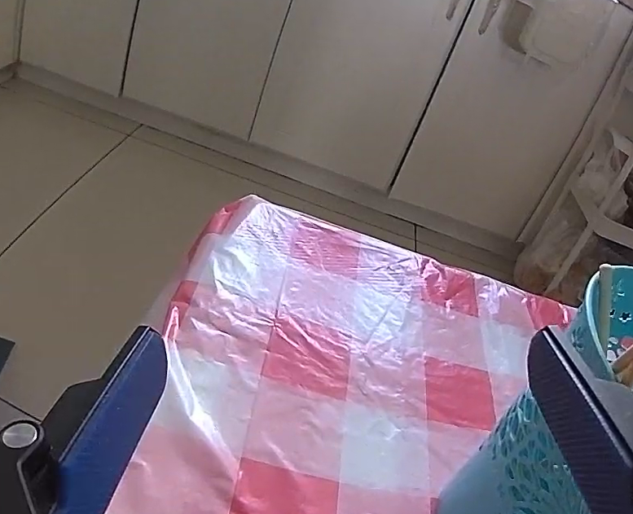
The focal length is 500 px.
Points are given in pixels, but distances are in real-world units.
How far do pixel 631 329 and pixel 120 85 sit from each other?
1263 millimetres

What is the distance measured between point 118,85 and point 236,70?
33.9cm

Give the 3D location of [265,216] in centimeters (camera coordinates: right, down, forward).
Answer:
(-4.2, -3.3, 40.5)

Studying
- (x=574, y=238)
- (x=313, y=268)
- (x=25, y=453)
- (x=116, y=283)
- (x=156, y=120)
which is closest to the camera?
(x=25, y=453)

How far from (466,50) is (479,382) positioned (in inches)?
33.50

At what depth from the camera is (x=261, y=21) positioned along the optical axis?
102.4 cm

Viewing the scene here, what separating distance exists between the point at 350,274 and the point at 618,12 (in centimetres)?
95.6

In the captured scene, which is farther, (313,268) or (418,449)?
(313,268)

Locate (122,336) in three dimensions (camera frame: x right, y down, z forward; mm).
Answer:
(-320, 137, 782)

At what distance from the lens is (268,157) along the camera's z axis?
1239 mm

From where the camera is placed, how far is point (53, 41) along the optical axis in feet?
3.678

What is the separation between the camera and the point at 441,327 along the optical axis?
1.237 feet

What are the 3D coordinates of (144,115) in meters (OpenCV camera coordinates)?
(-0.454, -0.360, 1.223)

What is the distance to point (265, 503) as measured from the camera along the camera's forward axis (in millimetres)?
233

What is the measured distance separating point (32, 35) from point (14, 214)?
59.2cm

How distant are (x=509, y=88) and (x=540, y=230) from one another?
0.338m

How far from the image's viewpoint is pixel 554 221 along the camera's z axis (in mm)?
1045

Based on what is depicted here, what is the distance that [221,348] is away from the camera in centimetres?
29.8

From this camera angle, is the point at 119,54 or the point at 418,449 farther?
the point at 119,54

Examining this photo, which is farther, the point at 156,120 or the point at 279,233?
the point at 156,120

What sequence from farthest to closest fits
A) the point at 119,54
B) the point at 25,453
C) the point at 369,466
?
the point at 119,54 → the point at 369,466 → the point at 25,453

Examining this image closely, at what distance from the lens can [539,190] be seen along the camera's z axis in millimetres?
1142

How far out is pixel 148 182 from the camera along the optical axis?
1.099m
